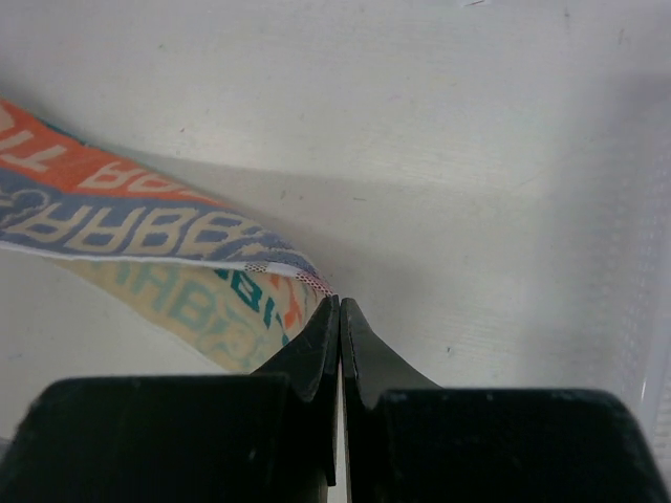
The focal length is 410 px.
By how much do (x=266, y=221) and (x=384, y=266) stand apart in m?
0.10

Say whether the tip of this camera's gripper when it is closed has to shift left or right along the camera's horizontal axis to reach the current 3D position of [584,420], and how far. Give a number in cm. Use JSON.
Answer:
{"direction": "right", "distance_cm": 2.0}

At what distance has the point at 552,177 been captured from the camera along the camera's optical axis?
1.044 feet

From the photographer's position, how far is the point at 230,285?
1.050 ft

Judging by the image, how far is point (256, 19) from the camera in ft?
1.09

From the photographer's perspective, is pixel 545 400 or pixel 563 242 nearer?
pixel 545 400

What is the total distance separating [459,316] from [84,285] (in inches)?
12.97

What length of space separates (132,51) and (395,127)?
23.1 centimetres

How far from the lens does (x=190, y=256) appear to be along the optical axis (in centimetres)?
30.9

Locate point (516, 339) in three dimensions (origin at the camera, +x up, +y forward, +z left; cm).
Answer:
(-6.5, 33.2, -13.9)

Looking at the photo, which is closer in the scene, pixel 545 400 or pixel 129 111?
pixel 545 400

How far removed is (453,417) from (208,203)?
0.33 meters

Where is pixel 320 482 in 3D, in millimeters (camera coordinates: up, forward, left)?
(-38, 70, 4)

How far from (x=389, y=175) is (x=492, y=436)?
311 mm

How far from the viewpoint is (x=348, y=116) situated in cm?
33.0

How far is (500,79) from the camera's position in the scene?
0.32 meters

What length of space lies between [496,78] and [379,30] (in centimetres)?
9.9

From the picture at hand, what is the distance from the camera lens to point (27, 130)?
34.4cm

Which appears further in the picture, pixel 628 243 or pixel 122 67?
pixel 122 67

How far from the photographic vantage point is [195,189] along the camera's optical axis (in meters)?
0.35

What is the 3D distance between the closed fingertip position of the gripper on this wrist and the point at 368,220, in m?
0.19

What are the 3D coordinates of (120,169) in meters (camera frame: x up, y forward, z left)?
(0.075, 0.343, 0.188)

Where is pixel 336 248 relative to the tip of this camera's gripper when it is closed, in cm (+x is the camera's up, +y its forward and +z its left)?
(2.5, 19.1, 0.5)

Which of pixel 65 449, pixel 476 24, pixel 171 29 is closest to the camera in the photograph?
pixel 65 449

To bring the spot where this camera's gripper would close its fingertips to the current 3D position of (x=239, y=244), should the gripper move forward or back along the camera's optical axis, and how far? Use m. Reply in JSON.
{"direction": "forward", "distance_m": 0.155}

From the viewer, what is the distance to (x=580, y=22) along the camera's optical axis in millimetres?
307

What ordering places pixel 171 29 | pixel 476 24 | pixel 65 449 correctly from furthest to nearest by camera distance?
pixel 171 29 > pixel 476 24 > pixel 65 449
